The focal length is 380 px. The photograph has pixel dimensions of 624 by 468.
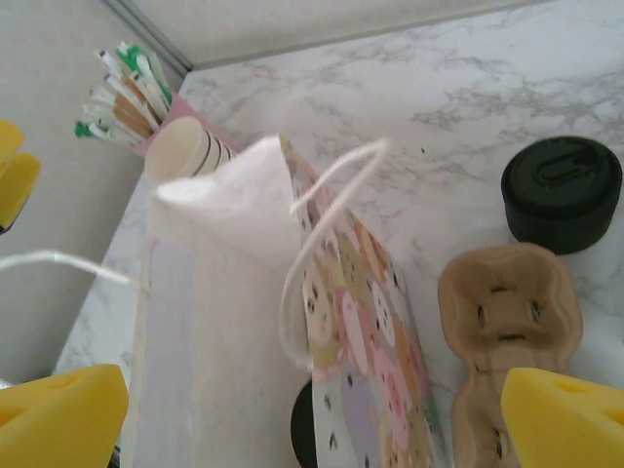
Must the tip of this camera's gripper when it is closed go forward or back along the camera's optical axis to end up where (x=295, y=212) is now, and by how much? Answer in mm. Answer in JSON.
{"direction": "forward", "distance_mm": 104}

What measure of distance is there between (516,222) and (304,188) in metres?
0.24

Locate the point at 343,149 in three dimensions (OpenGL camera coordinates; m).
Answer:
(0.046, 0.126, -0.555)

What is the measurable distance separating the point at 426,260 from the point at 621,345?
0.19 metres

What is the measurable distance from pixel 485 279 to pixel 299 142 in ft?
1.17

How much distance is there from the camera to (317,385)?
0.16 m

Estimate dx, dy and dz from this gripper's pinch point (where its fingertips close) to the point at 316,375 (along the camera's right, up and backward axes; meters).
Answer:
(0.001, -0.023, -0.069)

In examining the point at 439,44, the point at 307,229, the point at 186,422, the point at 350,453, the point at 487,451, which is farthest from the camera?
the point at 439,44

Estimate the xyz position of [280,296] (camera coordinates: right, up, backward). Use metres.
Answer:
(-0.033, -0.062, -0.398)

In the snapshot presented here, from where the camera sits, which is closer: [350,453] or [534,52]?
[350,453]

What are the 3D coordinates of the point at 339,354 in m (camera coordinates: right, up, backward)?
(0.014, -0.058, -0.189)

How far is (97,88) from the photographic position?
0.55 metres

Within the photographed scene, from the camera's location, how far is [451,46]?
20.99 inches

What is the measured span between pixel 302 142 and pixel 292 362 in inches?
13.74

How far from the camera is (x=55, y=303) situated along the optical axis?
729 mm

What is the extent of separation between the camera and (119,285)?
2.242 feet

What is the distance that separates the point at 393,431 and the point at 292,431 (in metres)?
0.11

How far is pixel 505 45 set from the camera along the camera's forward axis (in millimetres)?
493

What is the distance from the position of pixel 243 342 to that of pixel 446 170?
314mm

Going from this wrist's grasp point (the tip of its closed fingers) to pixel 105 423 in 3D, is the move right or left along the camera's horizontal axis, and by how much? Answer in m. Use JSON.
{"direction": "left", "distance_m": 0.047}

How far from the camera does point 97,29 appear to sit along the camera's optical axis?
739 mm

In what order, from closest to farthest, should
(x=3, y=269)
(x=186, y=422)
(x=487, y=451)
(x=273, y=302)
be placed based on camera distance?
(x=186, y=422), (x=487, y=451), (x=273, y=302), (x=3, y=269)

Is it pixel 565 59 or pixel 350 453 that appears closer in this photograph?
pixel 350 453

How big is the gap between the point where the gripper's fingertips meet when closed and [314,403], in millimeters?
72

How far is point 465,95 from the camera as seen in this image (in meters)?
0.49

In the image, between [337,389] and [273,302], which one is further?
[273,302]

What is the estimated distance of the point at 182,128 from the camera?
44.9cm
